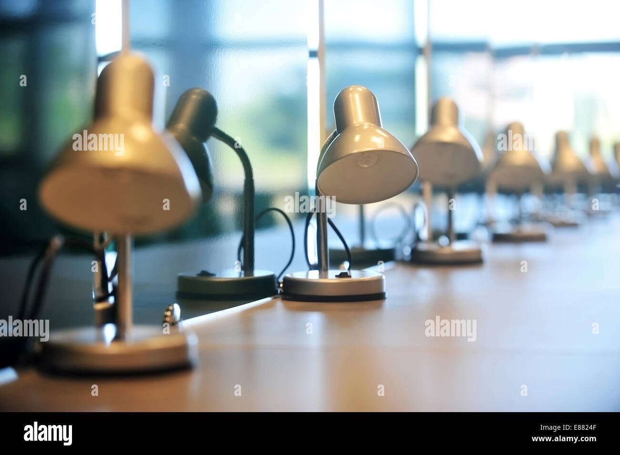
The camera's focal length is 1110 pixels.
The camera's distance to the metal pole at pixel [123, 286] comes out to 110.3 centimeters.
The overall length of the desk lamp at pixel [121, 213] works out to 29.3 centimeters.
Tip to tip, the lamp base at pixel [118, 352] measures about 15.6 centimeters.
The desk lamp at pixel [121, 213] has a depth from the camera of 102.8 centimeters.
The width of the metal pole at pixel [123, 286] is 1.2 centimeters.
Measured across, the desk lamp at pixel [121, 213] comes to 13.0 centimeters.
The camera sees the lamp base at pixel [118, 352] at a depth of 108.3 centimeters.
